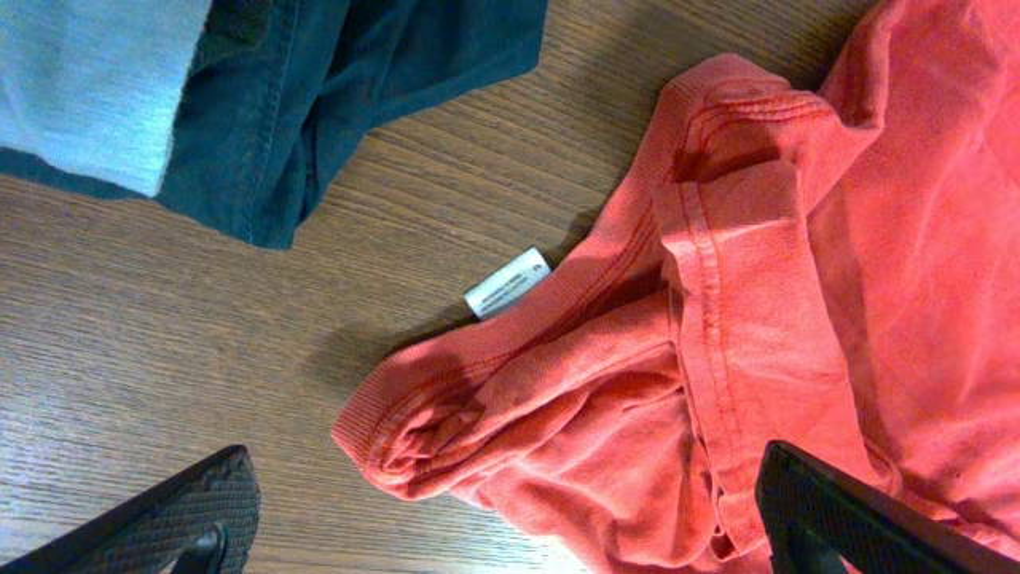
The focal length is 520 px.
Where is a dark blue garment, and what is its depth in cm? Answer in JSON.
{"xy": [341, 64], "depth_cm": 14.4}
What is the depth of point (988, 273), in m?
0.229
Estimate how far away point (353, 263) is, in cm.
18.6
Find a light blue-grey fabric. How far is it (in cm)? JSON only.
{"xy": [98, 55], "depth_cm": 9.8}
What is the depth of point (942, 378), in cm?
23.9
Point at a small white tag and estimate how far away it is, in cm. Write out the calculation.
Position in the image: (512, 281)
Edges: (473, 308), (543, 260)
Size in the image = sqrt((543 - 473)^2 + (308 - 260)^2) = 85 px
Real size: about 3.2 cm
Distance from the camera = focal length * real size / size in the image = 520 * 3.2 / 85 = 19.6 cm
